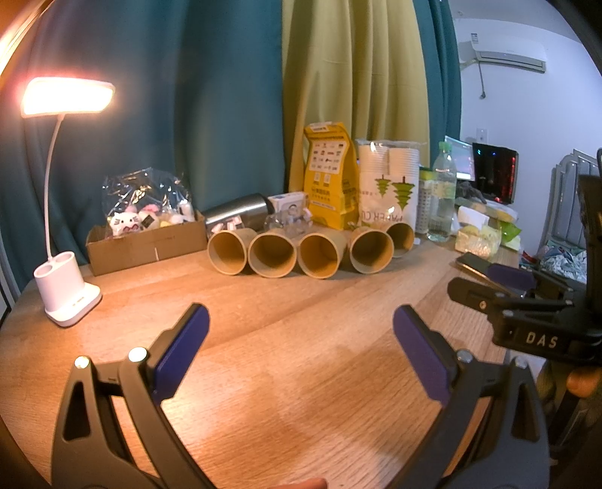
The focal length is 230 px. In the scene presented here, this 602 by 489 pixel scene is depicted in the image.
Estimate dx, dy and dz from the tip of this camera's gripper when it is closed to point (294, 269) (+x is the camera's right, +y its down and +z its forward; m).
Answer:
(-0.008, 0.005, 0.254)

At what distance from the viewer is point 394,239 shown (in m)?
0.453

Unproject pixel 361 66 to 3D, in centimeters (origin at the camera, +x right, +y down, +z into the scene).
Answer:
(20.6, -59.5, 58.0)

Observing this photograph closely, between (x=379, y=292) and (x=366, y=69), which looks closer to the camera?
(x=379, y=292)

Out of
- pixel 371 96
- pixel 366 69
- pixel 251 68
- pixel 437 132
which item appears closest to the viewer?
pixel 251 68

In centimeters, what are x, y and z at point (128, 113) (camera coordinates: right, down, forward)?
(-35.9, -27.6, 32.4)

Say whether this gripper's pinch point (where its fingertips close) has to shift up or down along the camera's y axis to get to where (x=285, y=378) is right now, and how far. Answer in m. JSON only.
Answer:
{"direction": "down", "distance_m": 0.087}

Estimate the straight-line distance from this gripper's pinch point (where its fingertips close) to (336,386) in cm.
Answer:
10.7

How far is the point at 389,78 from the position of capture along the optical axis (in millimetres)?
694

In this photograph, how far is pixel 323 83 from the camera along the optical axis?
1.776 ft

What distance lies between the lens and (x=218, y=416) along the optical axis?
0.141 metres

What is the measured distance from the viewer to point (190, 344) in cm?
8.7

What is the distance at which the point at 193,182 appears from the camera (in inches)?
18.62

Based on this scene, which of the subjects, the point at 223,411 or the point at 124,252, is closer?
the point at 223,411

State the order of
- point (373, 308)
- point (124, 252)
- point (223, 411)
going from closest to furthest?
point (223, 411) < point (373, 308) < point (124, 252)

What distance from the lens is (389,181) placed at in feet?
1.526

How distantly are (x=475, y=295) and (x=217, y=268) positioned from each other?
1.157 ft

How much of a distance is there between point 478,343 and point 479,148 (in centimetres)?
195.4

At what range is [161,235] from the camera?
383 mm

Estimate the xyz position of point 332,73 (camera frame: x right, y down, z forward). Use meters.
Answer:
(0.099, -0.522, 0.554)

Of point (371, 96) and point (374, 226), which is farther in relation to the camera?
point (371, 96)

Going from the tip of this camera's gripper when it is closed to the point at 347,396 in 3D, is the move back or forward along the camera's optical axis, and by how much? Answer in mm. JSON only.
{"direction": "forward", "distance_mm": 35}

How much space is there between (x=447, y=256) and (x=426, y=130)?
0.727 metres

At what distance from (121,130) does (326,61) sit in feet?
1.885

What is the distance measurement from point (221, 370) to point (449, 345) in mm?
195

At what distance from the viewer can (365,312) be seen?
27.9cm

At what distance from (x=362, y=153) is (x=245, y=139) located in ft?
0.899
